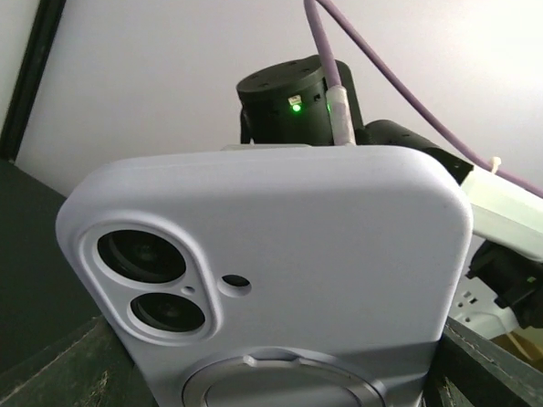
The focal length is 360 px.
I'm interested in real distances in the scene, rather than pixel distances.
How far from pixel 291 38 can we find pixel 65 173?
55.3cm

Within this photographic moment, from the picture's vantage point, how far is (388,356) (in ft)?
0.285

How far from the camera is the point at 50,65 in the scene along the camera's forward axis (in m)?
0.715

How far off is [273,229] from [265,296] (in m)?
0.018

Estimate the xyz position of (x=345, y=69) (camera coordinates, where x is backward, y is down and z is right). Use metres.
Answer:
(-0.222, -0.083, 0.046)

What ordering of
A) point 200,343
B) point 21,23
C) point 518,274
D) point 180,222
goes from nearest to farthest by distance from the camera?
point 180,222 < point 200,343 < point 518,274 < point 21,23

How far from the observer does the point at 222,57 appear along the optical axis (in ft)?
2.170

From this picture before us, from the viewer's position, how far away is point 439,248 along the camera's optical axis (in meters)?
0.068

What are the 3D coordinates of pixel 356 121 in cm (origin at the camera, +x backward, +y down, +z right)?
(-23.5, -5.3, 5.6)

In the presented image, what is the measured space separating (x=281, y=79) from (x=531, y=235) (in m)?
0.281

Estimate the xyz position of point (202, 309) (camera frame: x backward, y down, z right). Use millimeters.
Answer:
(-80, 24, -15)

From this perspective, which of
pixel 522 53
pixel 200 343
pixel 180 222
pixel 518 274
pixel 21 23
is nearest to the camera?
pixel 180 222

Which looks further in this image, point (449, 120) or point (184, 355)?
point (449, 120)

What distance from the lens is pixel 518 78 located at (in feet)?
1.925

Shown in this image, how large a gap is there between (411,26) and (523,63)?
0.629ft

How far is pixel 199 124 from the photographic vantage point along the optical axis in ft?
2.301

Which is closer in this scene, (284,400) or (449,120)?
(284,400)

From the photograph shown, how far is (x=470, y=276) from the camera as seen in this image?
0.413 metres

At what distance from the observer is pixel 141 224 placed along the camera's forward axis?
0.214ft

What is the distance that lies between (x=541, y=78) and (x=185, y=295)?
0.720 m

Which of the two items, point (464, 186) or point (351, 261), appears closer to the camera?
point (351, 261)

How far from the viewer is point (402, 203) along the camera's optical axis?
63 mm

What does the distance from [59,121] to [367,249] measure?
0.838 m
